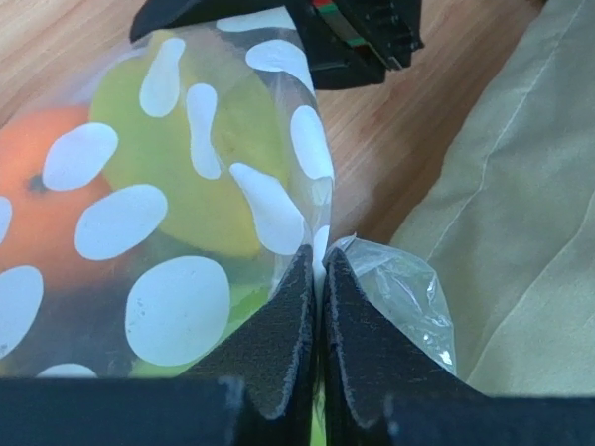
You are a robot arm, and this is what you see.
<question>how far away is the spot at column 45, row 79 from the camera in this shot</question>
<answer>0.32 m</answer>
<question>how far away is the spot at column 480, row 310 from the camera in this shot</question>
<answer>0.23 m</answer>
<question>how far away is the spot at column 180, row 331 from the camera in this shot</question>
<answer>0.16 m</answer>
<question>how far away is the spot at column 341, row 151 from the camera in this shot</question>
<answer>0.33 m</answer>
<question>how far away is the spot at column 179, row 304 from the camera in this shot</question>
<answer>0.16 m</answer>
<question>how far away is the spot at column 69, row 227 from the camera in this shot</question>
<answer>0.17 m</answer>
